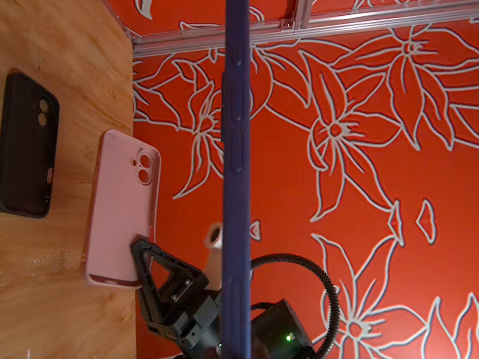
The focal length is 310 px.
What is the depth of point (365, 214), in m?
0.681
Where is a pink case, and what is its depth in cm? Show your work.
Location: (126, 182)
Edge pixels: (113, 285), (134, 138)
Apparent size = sqrt((134 - 113)^2 + (285 - 138)^2) = 148 px
Actual size: about 14.7 cm
Depth = focal length * actual size / apparent size = 310 * 14.7 / 148 = 30.8 cm
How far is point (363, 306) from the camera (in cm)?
66.1
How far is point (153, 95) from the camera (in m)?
0.773
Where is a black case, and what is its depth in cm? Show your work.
Location: (27, 141)
Edge pixels: (19, 214), (35, 82)
Apparent size = sqrt((35 - 19)^2 + (214 - 82)^2) = 133 px
Actual size: about 15.2 cm
Depth = focal length * actual size / apparent size = 310 * 15.2 / 133 = 35.4 cm
